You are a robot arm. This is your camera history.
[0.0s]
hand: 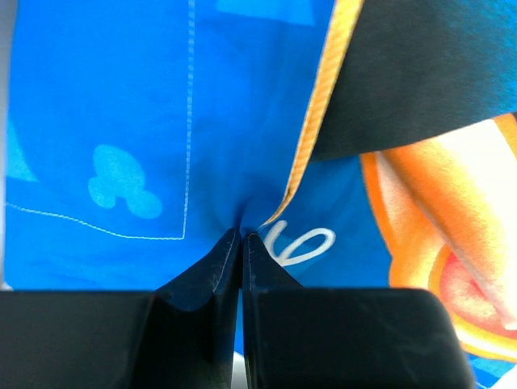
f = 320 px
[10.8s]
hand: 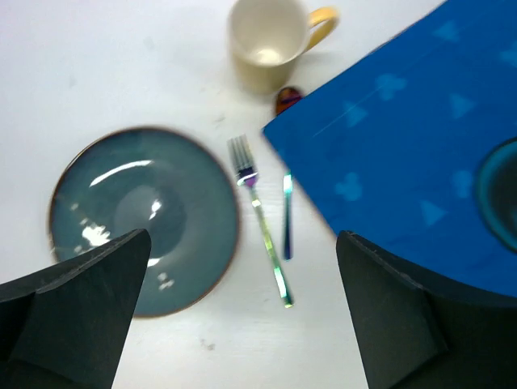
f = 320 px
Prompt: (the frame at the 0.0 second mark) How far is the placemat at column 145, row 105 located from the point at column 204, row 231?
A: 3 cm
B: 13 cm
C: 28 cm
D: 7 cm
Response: D

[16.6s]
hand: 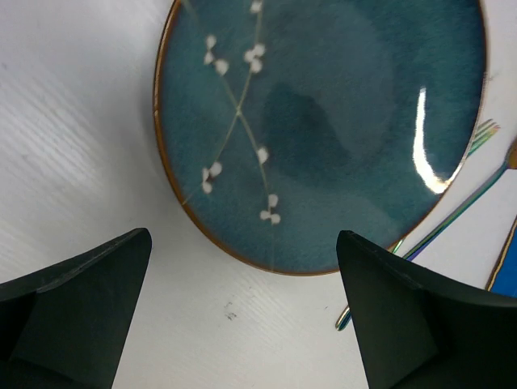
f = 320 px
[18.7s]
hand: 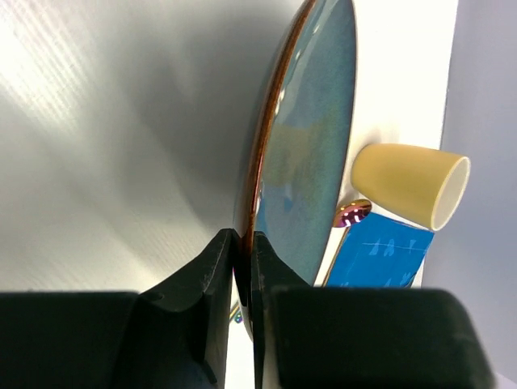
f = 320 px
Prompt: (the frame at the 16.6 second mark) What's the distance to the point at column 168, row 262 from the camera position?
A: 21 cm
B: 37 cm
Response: A

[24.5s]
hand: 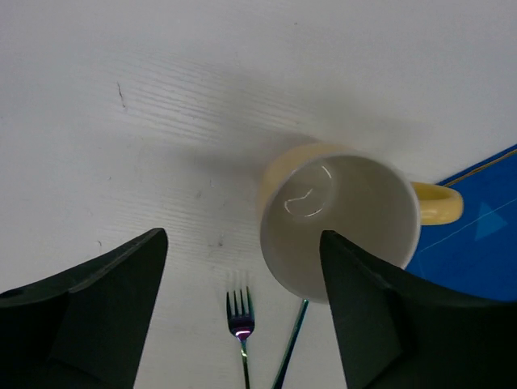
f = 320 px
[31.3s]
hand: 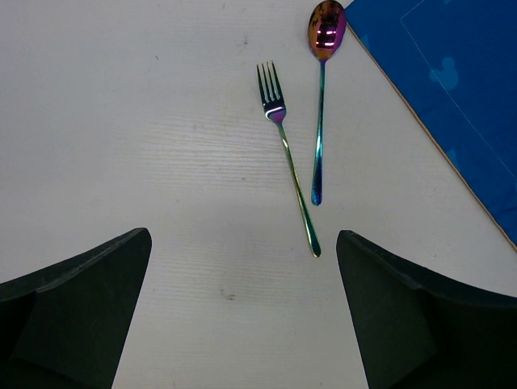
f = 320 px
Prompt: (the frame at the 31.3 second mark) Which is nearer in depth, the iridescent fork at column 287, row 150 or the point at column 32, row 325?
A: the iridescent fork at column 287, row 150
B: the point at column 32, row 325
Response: B

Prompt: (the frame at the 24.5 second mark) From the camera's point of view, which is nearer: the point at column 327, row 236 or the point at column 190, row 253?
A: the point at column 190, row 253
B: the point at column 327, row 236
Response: B

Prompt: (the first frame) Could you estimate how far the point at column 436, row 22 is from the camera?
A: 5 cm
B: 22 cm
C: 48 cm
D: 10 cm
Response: D

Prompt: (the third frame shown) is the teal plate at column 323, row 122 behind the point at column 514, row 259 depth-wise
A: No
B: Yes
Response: A

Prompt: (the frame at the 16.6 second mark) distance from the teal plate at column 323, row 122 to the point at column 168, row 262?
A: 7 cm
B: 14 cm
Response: B

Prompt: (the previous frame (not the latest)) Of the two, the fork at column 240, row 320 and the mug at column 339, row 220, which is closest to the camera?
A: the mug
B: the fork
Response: A

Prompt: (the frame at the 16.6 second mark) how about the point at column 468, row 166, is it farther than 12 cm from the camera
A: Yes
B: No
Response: A

